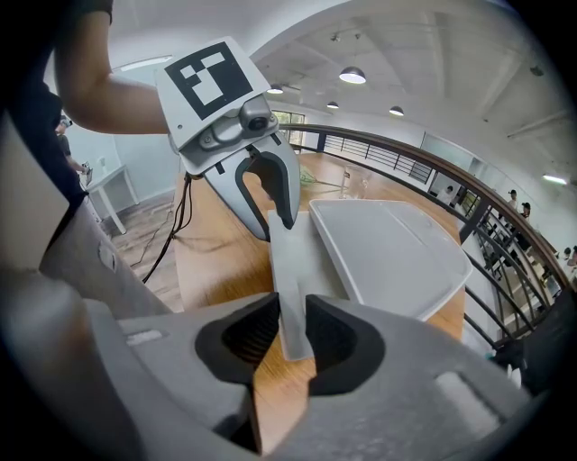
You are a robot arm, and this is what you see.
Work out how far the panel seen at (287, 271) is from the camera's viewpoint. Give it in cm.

13.1 centimetres.

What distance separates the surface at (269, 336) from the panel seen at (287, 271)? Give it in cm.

6.1 centimetres.

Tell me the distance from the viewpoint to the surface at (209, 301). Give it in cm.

15.8 centimetres.

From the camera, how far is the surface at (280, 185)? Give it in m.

0.156 metres.

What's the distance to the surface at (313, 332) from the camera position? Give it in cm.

8.6 centimetres.

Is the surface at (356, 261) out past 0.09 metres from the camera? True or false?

True.

